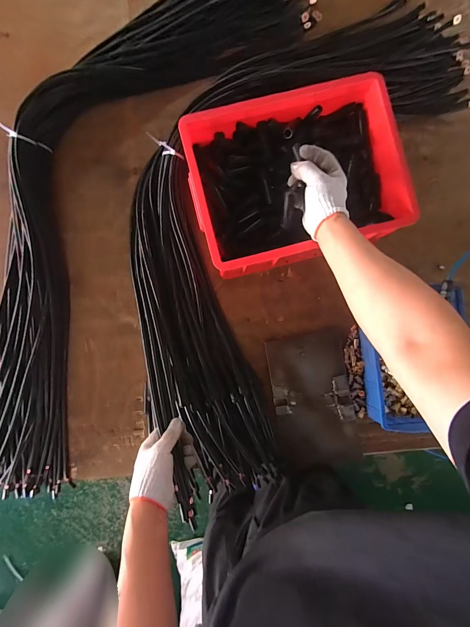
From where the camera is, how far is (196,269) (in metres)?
0.669

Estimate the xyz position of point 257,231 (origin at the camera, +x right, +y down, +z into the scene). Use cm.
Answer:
(4.9, -17.8, 64.1)

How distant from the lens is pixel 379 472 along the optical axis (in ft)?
4.569

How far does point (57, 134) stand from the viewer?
2.207 ft

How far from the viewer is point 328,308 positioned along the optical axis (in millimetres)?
687

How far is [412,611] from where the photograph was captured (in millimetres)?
219

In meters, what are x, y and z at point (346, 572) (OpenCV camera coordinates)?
(0.112, 0.261, 0.298)

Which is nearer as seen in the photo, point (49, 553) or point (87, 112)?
point (87, 112)

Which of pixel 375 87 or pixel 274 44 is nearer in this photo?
pixel 375 87

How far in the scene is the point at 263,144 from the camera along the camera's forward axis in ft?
2.008

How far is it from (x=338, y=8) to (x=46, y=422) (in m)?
1.186

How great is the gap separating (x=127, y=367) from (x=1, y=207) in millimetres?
483

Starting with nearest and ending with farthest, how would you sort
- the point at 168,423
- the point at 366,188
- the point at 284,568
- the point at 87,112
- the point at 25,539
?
the point at 284,568 → the point at 168,423 → the point at 366,188 → the point at 87,112 → the point at 25,539

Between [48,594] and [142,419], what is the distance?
150.0 cm

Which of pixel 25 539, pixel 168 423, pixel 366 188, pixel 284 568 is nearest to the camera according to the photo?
pixel 284 568

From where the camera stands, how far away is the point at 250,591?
14.95 inches

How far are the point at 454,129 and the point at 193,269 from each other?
74.1 centimetres

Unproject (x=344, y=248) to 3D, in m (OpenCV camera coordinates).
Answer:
(0.165, -0.098, 0.447)

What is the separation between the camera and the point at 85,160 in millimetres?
691

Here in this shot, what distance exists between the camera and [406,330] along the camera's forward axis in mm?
355

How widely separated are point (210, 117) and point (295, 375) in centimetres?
59.7

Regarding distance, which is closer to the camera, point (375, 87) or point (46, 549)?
point (375, 87)

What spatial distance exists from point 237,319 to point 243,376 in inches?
5.20
